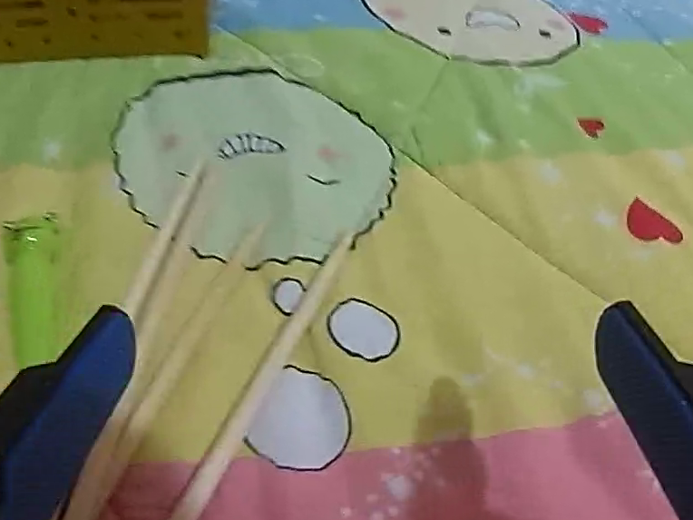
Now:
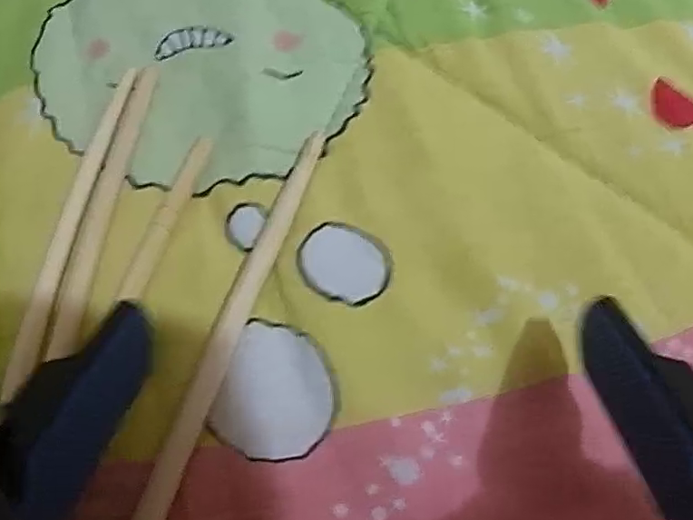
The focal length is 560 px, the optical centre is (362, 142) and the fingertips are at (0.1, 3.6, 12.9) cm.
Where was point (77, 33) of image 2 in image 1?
[152, 125]
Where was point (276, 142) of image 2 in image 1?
[315, 234]
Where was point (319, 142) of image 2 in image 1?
[350, 237]
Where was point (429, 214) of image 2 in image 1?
[434, 299]
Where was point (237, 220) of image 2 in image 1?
[281, 290]
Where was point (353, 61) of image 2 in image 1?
[381, 175]
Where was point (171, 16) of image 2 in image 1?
[232, 122]
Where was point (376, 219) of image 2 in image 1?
[391, 299]
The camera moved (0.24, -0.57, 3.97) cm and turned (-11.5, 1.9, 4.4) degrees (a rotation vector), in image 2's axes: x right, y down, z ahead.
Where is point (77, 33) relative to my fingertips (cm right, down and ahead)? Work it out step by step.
In image 1: (152, 125)
Lens distortion: too large to triangulate
Depth by eye ≈ 17.7 cm
Right of the camera ≈ -10.1 cm
Down from the camera ≈ -3.8 cm
Offset = (right, down, depth) - fingertips = (-10.1, -3.8, 17.7) - (0.1, 3.6, 12.9) = (-10.2, -7.4, 4.8) cm
Between the fingers? no
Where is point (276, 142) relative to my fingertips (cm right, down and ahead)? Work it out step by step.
In image 1: (315, 234)
Lens distortion: small
Without the rotation = (315, 234) rotated by (11.5, -1.9, -4.4) degrees = (300, 125)
Parallax in x = 300 - 276 = 24 px
Pixels from centre = 300 - 362 = -62 px
Depth = (focal length · move right - pixels from centre · move ahead) / parallax = (560 · 0.24 - (-62) · 3.97) / 24 = (134.4 - (-246.14)) / 24 = 380.54 / 24 = 15.9 cm
Right of the camera = (x - centre x) · depth / focal length = (276 - 362) · 15.9 / 560 = -2.4 cm
Down from the camera = (y - centre y) · depth / focal length = (142 - 142) · 15.9 / 560 = 0.0 cm
Offset = (right, down, depth) - fingertips = (-2.4, 0.0, 15.9) - (0.1, 3.6, 12.9) = (-2.5, -3.6, 3.0) cm
Between the fingers? no
